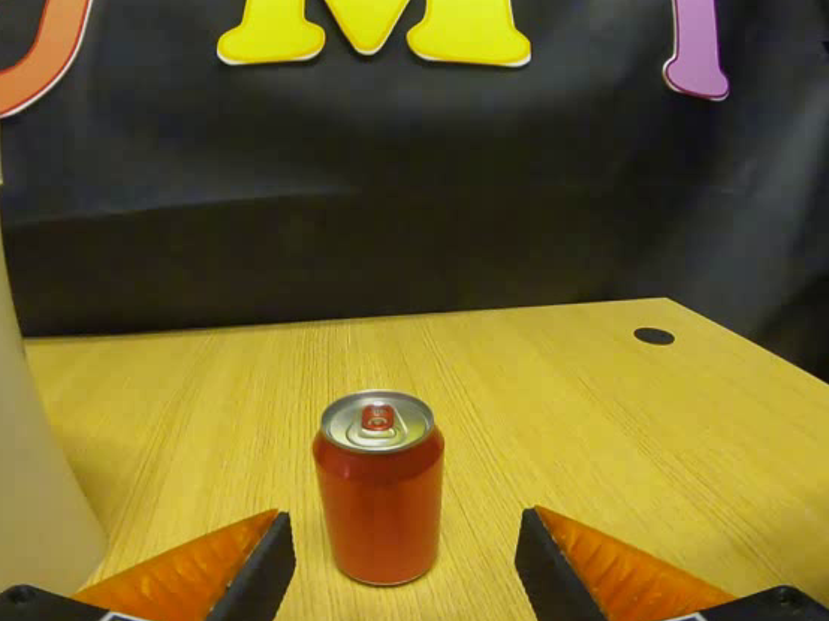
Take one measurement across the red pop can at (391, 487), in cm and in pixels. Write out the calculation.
Physical size ≈ 5.4 cm
Opposite edges: (320, 487), (440, 487)
Size in pixels = 440 − 320 = 120 px
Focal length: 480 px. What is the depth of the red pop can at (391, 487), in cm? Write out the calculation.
Distance = focal length × physical size ÷ size in pixels = 480 × 5.4 ÷ 120 = 21.6 cm
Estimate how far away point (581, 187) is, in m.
0.547
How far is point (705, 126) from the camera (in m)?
0.542
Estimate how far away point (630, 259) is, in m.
0.622
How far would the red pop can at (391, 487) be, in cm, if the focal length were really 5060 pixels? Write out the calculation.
Distance = focal length × physical size ÷ size in pixels = 5060 × 5.4 ÷ 120 = 227.7 cm
